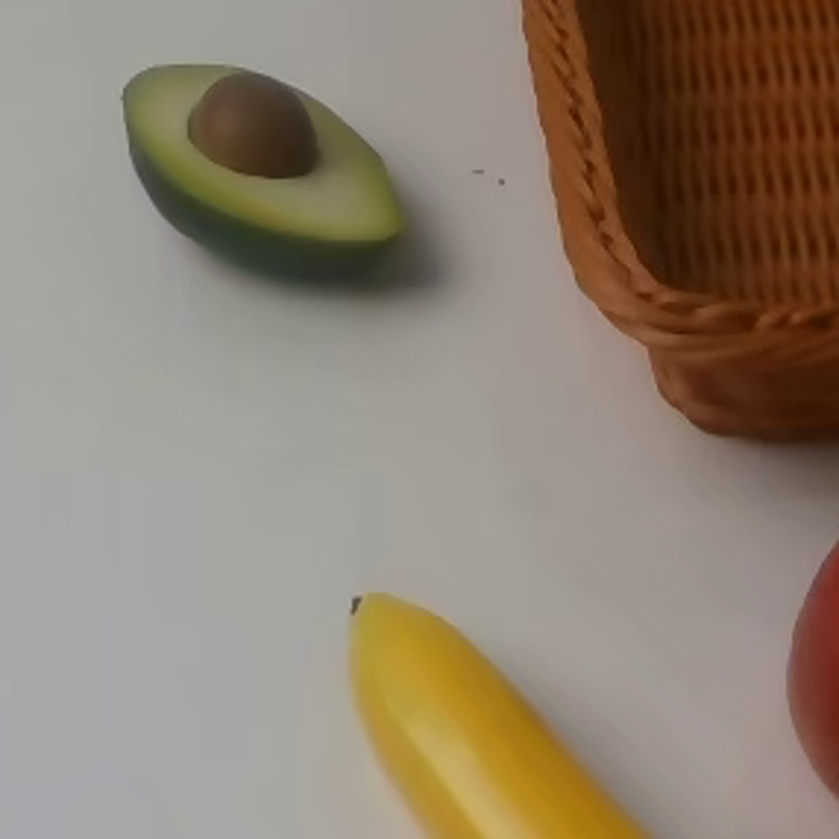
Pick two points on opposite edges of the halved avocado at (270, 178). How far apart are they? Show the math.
Real size ≈ 8.9 cm
Endpoints: (124, 105), (394, 240)
Size in pixels = √((394 − 124)² + (240 − 105)²) = 302 px
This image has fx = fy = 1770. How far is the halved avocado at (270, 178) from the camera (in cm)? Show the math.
Depth = focal length × real size ÷ size in pixels = 1770 × 8.9 ÷ 302 = 52.2 cm
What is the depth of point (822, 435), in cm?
46.9
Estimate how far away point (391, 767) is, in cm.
39.7
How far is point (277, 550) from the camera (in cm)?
46.1
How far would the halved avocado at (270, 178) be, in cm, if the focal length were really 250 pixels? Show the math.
Depth = focal length × real size ÷ size in pixels = 250 × 8.9 ÷ 302 = 7.4 cm
